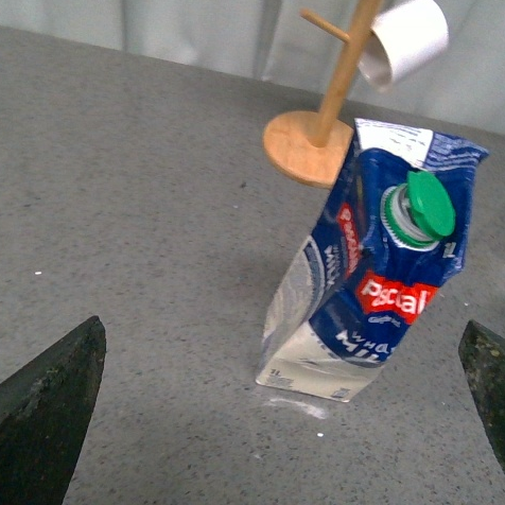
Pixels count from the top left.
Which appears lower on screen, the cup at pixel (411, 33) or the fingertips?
the fingertips

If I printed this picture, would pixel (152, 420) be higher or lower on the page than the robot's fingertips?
lower

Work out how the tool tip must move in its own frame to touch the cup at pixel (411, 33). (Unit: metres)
0.152 metres to the right; 0.052 metres up; 0.367 metres forward

